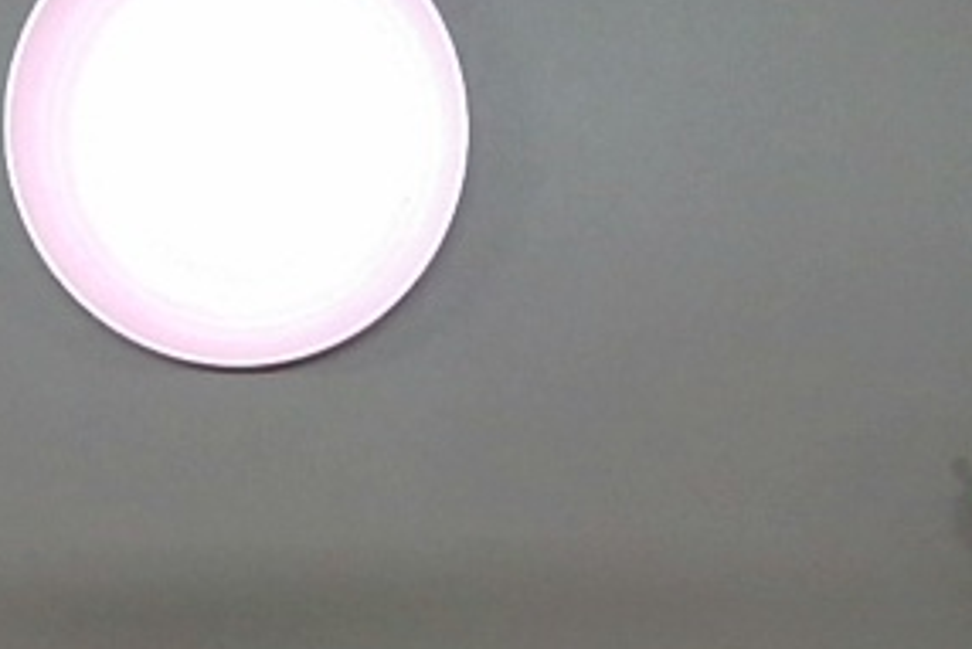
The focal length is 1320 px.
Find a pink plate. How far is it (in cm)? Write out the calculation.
Location: (232, 96)
Edges: (5, 129), (467, 129)
Apparent span = 467 - 5 = 462 px
Real span: about 19.7 cm
Distance from the camera = focal length * real span / apparent span = 1320 * 19.7 / 462 = 56.3 cm
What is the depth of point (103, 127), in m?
0.571
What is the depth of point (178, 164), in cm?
57.6
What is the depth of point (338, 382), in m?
0.600
